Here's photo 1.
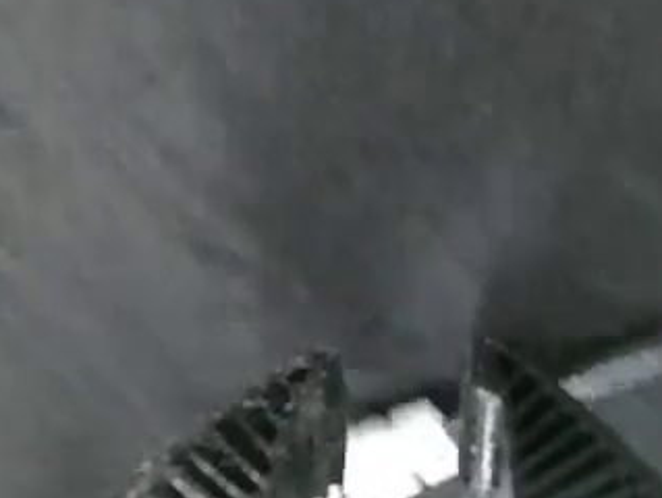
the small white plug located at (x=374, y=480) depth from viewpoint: 5 inches
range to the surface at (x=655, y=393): 5 inches
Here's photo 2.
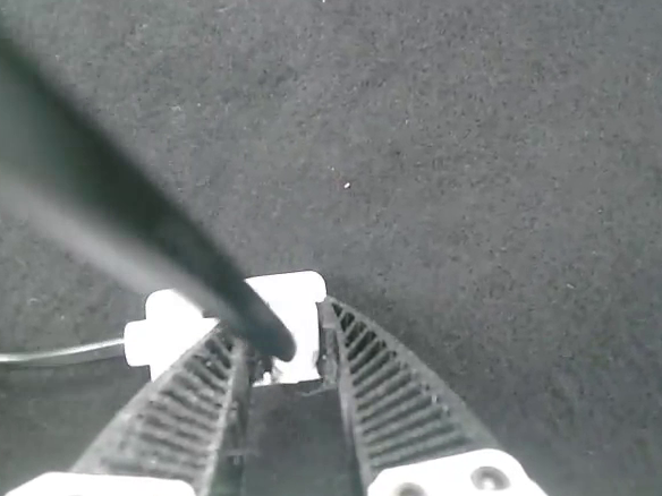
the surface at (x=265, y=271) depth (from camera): 6 inches
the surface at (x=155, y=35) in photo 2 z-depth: 6 inches
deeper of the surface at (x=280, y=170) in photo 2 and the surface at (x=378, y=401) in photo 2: the surface at (x=280, y=170) in photo 2
